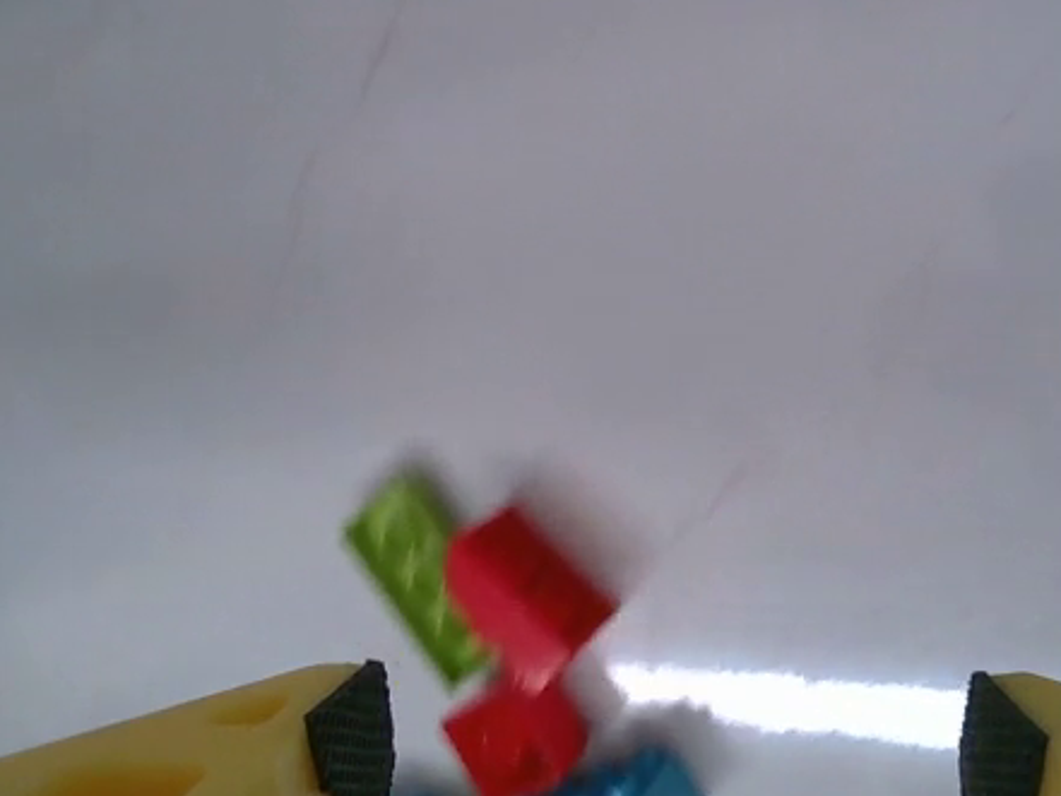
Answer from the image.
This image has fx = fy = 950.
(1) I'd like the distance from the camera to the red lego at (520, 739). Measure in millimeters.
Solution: 282 millimeters
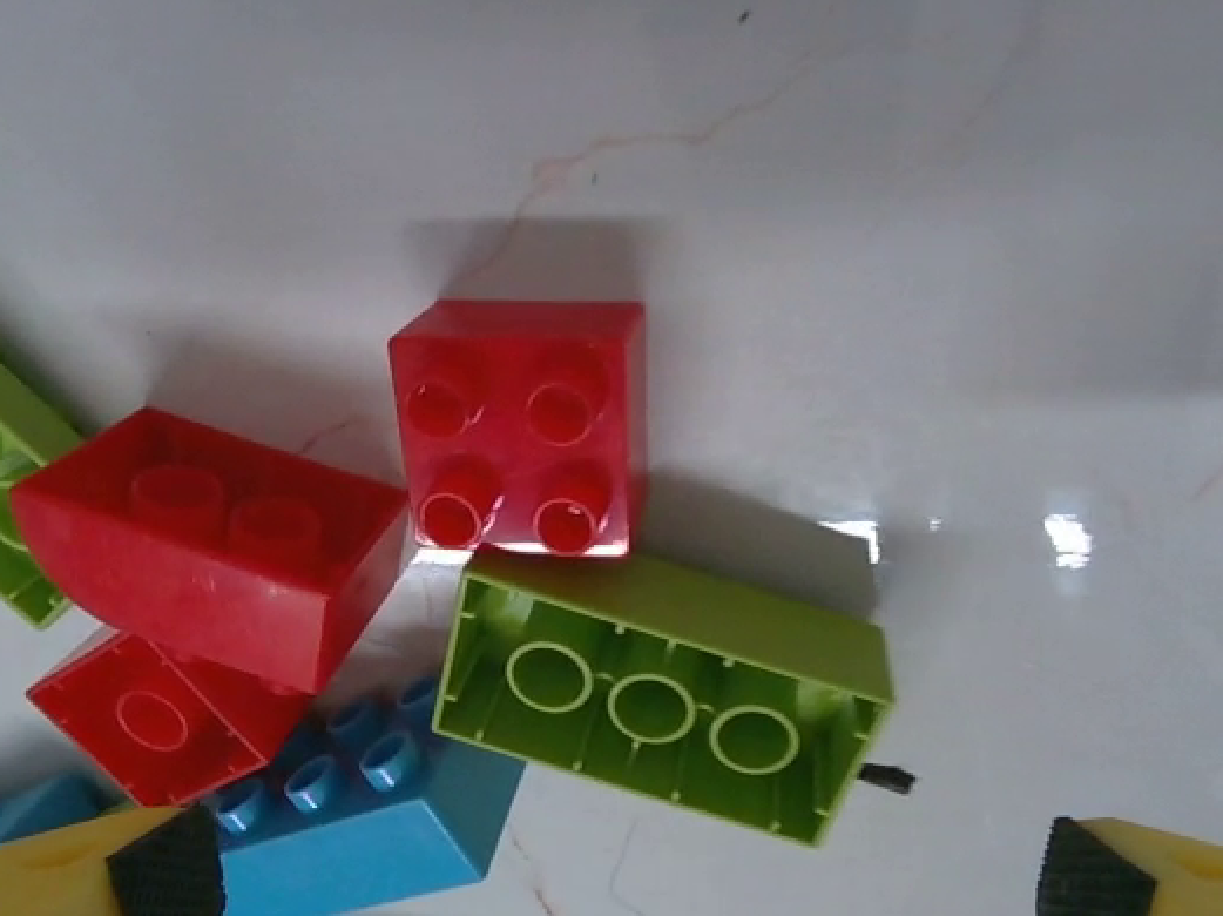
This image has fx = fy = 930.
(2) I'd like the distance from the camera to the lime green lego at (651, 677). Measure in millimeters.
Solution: 135 millimeters
